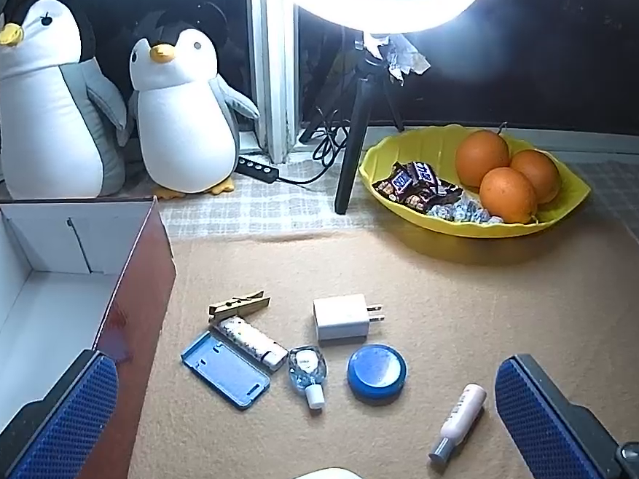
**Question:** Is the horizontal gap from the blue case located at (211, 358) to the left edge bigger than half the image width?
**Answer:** no

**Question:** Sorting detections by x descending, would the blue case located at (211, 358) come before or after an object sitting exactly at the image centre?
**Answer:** after

